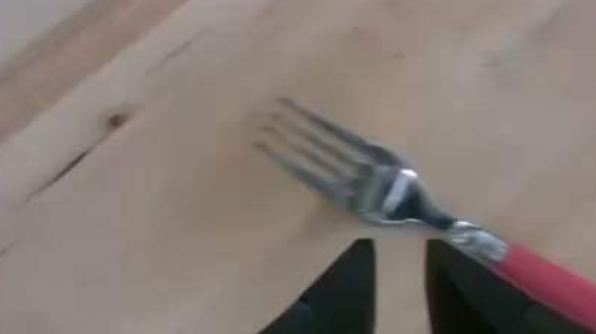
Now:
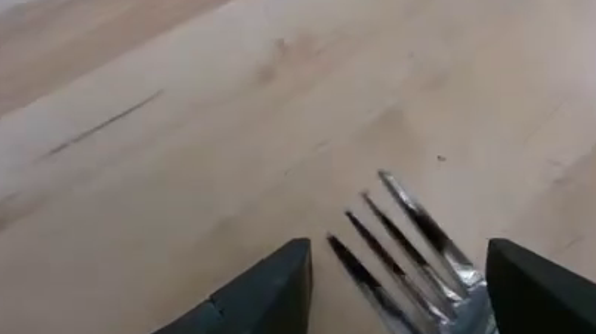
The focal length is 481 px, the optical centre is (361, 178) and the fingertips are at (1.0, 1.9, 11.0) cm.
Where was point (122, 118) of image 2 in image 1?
[184, 49]
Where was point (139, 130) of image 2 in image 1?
[194, 55]
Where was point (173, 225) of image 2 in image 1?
[218, 112]
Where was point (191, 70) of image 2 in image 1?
[222, 11]
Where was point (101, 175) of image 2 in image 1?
[176, 84]
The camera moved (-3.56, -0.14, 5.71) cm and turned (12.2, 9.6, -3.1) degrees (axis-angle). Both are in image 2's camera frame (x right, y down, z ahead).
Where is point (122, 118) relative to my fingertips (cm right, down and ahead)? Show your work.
In image 1: (184, 49)
Lens distortion: small, but the parallax is too slight for a reliable depth
Estimated depth ≈ 10.1 cm
Right of the camera = (x - centre x) × depth / focal length = (122 - 361) × 10.1 / 481 = -5.0 cm
Down from the camera = (y - centre y) × depth / focal length = (118 - 178) × 10.1 / 481 = -1.3 cm
Offset = (right, down, depth) - fingertips = (-5.0, -1.3, 10.1) - (1.0, 1.9, 11.0) = (-6.0, -3.2, -0.9) cm
If I closed now, would that point be between the fingertips? no
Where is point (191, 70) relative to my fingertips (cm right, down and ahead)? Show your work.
In image 1: (222, 11)
Lens distortion: small
Without the rotation = (222, 11) rotated by (-12.2, -9.6, 3.1) degrees = (146, 103)
Disparity in x = 146 - 191 = -45 px
Pixels from centre = 146 - 361 = -215 px
Depth = (focal length × move right - pixels from centre × move ahead) / disparity = (481 × (-3.56) - (-215) × 5.71) / (-45) = (-1712.36 - (-1227.65)) / (-45) = -484.71 / (-45) = 10.8 cm
Right of the camera = (x - centre x) × depth / focal length = (191 - 361) × 10.8 / 481 = -3.8 cm
Down from the camera = (y - centre y) × depth / focal length = (70 - 178) × 10.8 / 481 = -2.4 cm
Offset = (right, down, depth) - fingertips = (-3.8, -2.4, 10.8) - (1.0, 1.9, 11.0) = (-4.8, -4.3, -0.2) cm
If I closed now, would that point be between the fingertips? no
